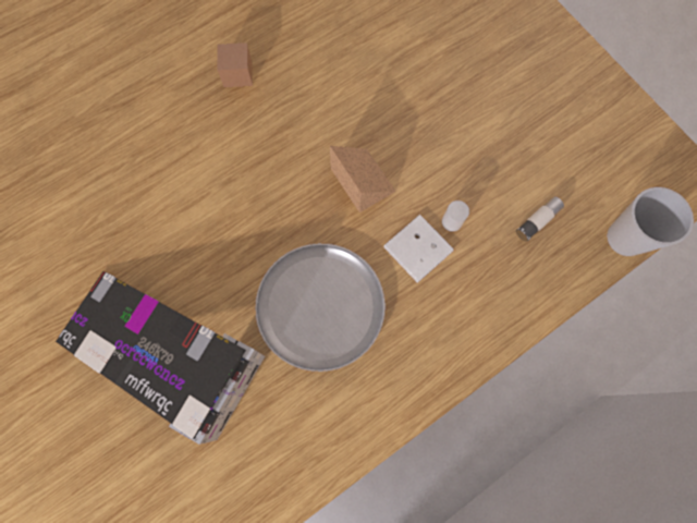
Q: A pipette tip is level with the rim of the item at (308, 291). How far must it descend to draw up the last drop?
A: 0.5 inches
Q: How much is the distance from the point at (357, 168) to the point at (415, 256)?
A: 5.4 inches
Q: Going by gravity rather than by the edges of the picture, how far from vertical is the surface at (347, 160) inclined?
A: 41 degrees
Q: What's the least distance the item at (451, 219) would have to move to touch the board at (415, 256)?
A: 0.6 inches
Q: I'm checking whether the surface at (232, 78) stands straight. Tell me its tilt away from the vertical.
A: 0 degrees
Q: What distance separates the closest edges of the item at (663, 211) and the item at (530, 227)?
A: 2.6 inches
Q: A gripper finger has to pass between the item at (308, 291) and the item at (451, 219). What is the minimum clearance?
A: 4.6 inches
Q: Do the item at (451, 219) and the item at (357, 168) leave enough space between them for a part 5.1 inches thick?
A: No
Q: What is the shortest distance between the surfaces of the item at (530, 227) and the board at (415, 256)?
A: 3.5 inches
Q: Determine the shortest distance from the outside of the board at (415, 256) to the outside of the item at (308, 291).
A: 1.4 inches
